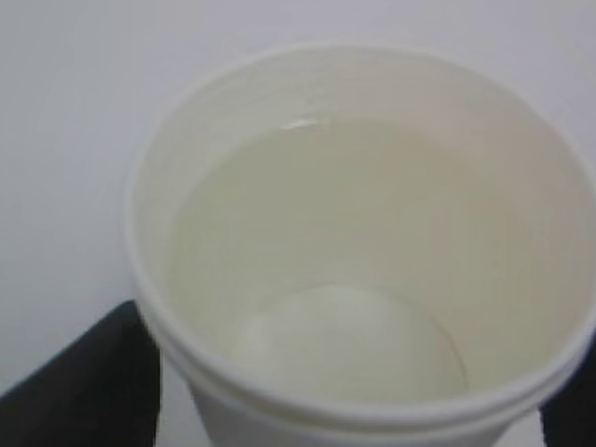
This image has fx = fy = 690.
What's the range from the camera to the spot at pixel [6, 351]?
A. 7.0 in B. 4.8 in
A
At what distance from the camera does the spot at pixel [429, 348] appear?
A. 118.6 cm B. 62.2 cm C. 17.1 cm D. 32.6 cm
C
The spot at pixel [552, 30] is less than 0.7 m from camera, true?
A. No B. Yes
B
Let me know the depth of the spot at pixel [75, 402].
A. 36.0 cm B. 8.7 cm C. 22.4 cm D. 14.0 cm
B
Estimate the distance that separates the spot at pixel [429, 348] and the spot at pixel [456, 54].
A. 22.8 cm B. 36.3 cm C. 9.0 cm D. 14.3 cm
D
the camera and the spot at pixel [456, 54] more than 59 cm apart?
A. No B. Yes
A
